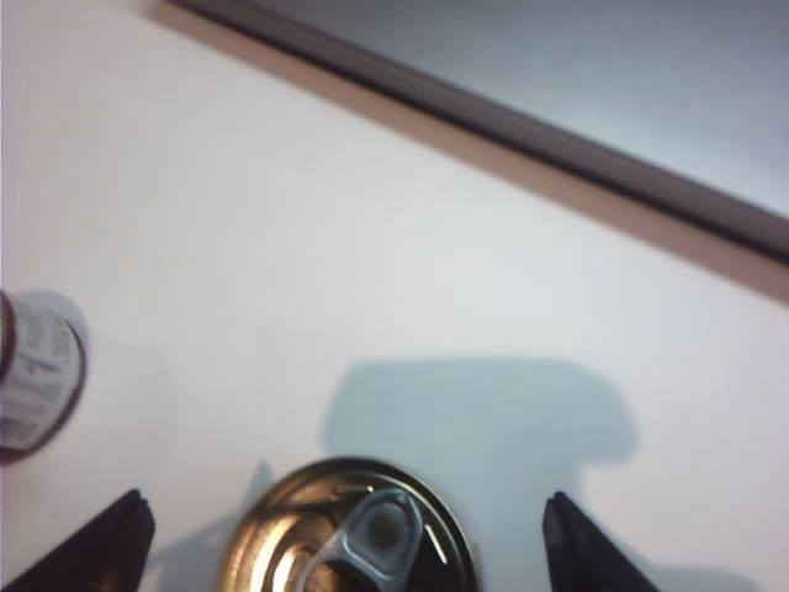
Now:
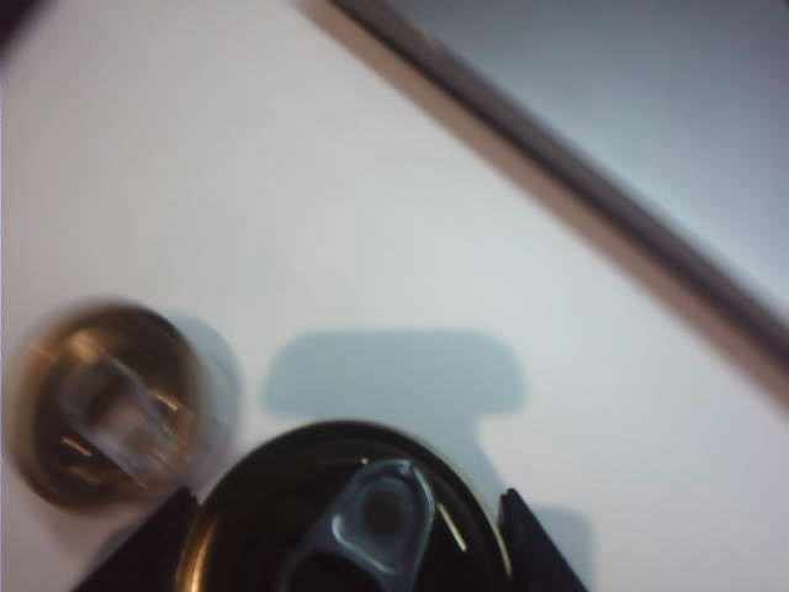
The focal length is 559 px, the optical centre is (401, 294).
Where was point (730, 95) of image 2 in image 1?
out of view
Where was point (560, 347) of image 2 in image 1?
[396, 244]
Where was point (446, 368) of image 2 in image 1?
[291, 289]
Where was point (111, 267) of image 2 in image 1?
out of view
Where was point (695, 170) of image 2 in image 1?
[480, 43]
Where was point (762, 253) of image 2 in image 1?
[552, 101]
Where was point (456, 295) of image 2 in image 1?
[294, 220]
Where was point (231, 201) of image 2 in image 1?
[79, 186]
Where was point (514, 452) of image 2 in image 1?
[362, 351]
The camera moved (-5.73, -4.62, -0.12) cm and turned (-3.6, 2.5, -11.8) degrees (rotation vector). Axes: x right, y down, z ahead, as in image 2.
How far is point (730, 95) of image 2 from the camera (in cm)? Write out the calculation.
Same point in image 1: out of view, so can't triangulate
Depth by eye ≈ 18.2 cm
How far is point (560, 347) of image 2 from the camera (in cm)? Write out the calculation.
Same point in image 1: (396, 244)
Lens distortion: small
With the camera's turn undone = (396, 244) rotated by (3.6, -2.5, 11.8) degrees = (386, 206)
Shift in x = 386 - 560 = -174 px
Pixels from centre = 386 - 401 = -15 px
Depth = (focal length * move right - pixels from centre * move ahead) / shift = (559 * (-5.73) - (-15) * (-0.12)) / (-174) = (-3203.07 - 1.8) / (-174) = -3204.87 / (-174) = 18.4 cm
